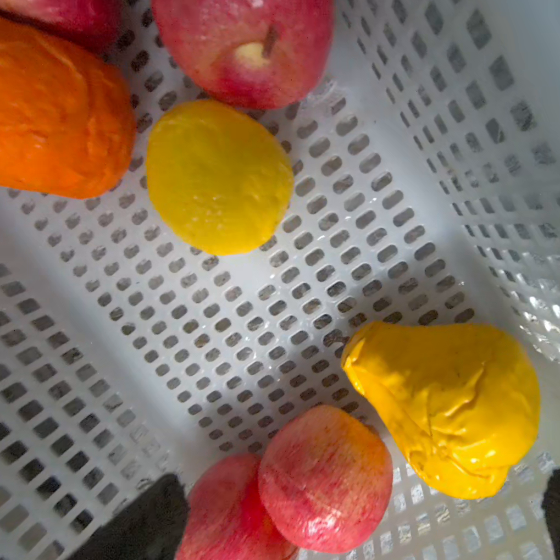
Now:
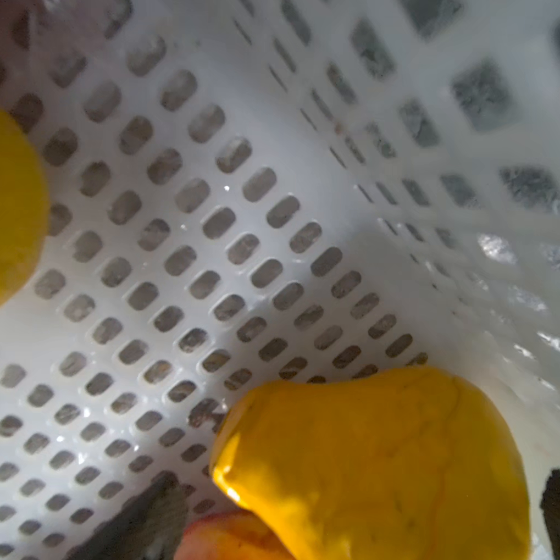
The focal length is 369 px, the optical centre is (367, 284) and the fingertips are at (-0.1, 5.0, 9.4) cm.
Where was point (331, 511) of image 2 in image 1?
[418, 379]
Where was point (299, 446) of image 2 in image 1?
[400, 350]
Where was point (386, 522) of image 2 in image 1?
[450, 384]
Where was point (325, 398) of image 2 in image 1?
[416, 330]
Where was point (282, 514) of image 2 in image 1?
[386, 382]
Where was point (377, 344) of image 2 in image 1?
[449, 312]
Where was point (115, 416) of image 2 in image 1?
[281, 330]
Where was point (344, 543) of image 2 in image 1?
[424, 393]
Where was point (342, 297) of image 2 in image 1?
[431, 276]
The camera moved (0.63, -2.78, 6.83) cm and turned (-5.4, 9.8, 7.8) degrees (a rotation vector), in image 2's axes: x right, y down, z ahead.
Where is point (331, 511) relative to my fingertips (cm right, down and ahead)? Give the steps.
Same point in image 1: (418, 379)
Lens distortion: small
Without the rotation = (418, 379) rotated by (5.4, -9.8, -7.8) degrees = (364, 339)
Shift in y = 339 − 511 = -172 px
Pixels from centre = 339 − 284 = 55 px
Depth = (focal length × move down − pixels from centre × move ahead) ÷ shift = (369 × (-2.78) − 55 × 6.83) ÷ (-172) = (-1025.82 − 375.65) ÷ (-172) = -1401.47 ÷ (-172) = 8.1 cm
Right of the camera ≈ -0.8 cm
Down from the camera ≈ 4.6 cm
From the fingertips = (right, down, depth) − fingertips = (-0.8, 4.6, 8.1) − (-0.1, 5.0, 9.4) = (-0.7, -0.4, -1.3) cm
Between the fingers? yes
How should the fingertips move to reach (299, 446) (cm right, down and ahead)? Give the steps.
Same point in image 1: (400, 350)
Lens distortion: small
Without the rotation = (400, 350) rotated by (5.4, -9.8, -7.8) degrees = (343, 314)
Shift in y = 314 − 446 = -132 px
Pixels from centre = 314 − 284 = 30 px
Depth = (focal length × move down − pixels from centre × move ahead) ÷ shift = (369 × (-2.78) − 30 × 6.83) ÷ (-132) = (-1025.82 − 204.9) ÷ (-132) = -1230.72 ÷ (-132) = 9.3 cm
Right of the camera ≈ -1.7 cm
Down from the camera ≈ 3.8 cm
From the fingertips = (right, down, depth) − fingertips = (-1.7, 3.8, 9.3) − (-0.1, 5.0, 9.4) = (-1.6, -1.2, -0.1) cm
Between the fingers? maybe
